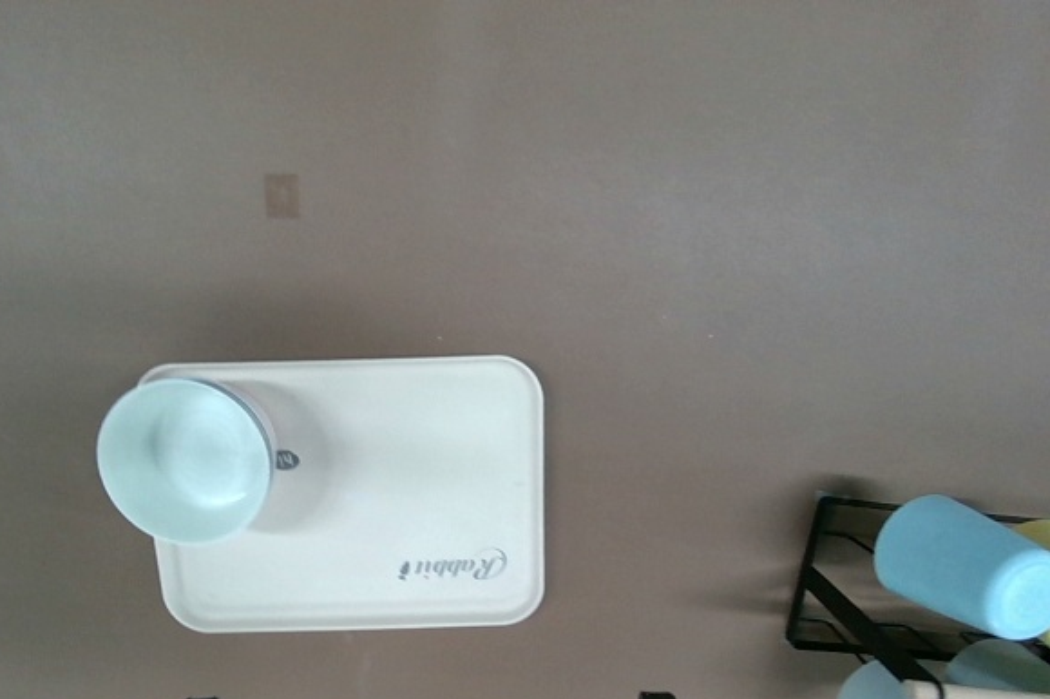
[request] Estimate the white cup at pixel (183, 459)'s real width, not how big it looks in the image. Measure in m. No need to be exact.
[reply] 0.12 metres.
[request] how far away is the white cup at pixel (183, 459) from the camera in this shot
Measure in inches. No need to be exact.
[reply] 21 inches.
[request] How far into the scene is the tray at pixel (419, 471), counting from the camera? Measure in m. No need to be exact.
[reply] 0.54 metres.
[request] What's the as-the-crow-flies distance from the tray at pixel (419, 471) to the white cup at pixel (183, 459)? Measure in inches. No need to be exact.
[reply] 7 inches.
